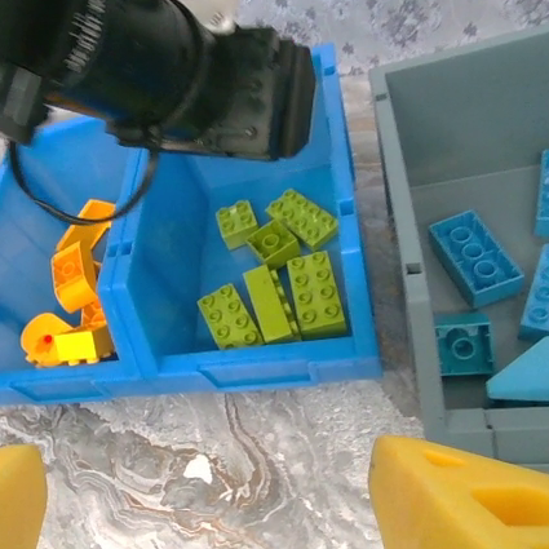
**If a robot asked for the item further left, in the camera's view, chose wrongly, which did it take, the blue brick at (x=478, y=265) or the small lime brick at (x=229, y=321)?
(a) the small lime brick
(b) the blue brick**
(b) the blue brick

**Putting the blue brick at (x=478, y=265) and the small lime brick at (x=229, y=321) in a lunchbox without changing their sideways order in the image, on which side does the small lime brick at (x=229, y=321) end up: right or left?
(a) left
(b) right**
(a) left

